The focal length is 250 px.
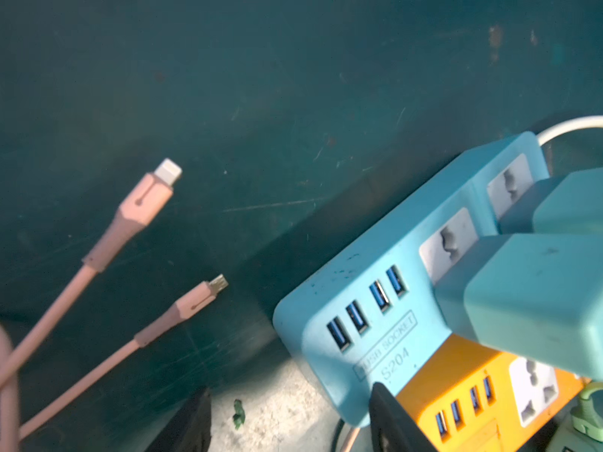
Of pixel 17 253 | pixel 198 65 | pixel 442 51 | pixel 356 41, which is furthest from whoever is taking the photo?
pixel 442 51

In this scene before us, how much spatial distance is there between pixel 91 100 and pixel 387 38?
0.468 ft

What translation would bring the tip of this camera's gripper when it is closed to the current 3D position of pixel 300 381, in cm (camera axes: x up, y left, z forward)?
(-1.1, -0.4, 2.3)

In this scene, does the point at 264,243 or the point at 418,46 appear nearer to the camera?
the point at 264,243

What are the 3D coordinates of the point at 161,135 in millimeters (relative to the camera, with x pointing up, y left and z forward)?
(33, 56, 100)

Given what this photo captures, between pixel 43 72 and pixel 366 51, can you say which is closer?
pixel 43 72

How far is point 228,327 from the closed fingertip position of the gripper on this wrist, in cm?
3.4

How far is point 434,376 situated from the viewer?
0.122 meters

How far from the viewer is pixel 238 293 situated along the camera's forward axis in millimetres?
107

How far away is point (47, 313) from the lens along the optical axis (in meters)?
0.082

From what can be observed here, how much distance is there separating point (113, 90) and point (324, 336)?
0.117 meters

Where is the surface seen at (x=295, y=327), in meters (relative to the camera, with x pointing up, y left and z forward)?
(-0.036, 0.003, 0.094)

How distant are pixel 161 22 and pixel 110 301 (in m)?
0.104

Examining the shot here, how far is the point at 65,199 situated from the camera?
0.285ft

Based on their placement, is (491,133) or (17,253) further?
(491,133)

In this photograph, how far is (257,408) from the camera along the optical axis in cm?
10.7

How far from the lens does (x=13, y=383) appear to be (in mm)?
75

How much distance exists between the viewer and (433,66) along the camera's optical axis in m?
0.156

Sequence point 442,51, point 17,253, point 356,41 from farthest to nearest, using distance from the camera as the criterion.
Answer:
point 442,51 > point 356,41 > point 17,253

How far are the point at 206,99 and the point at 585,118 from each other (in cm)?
26.2

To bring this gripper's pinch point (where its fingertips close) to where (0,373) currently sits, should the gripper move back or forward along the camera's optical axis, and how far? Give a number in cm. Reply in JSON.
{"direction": "back", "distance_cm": 1.8}

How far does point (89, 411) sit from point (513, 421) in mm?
192

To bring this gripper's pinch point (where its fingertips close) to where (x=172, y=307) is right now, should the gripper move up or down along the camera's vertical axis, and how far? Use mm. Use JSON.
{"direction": "up", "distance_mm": 27}

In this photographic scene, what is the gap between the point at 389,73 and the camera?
5.66 inches

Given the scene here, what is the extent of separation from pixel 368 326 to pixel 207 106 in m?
0.107

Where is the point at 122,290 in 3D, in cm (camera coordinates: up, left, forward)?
(-2.3, 6.8, 9.1)

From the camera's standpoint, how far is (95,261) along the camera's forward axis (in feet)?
0.258
